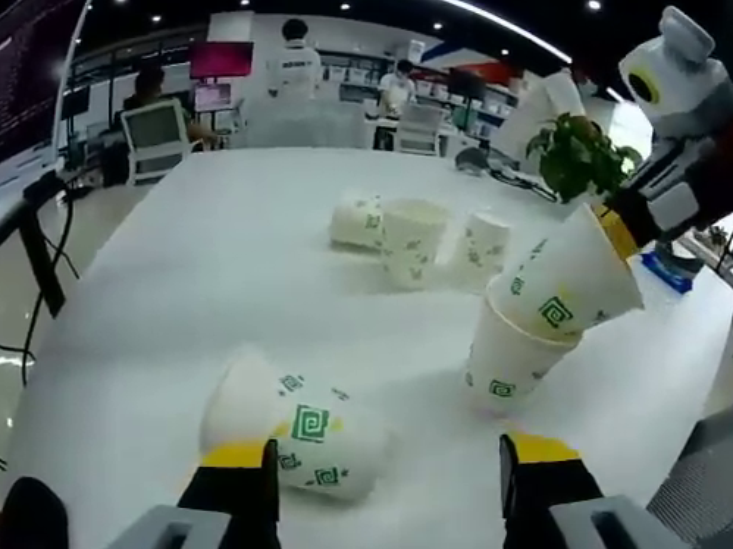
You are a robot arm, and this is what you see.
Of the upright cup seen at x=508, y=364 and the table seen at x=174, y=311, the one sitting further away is the table.
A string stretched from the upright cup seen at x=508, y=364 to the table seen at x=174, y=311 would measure 291 millimetres.
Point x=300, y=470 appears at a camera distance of 114 millimetres.
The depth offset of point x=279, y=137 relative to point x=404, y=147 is -1959 millimetres.
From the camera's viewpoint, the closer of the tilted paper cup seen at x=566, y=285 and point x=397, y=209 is the tilted paper cup seen at x=566, y=285.
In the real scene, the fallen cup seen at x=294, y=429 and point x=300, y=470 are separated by 19 millimetres, point to point.
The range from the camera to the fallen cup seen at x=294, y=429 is 120 millimetres.
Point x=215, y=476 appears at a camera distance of 72 millimetres.
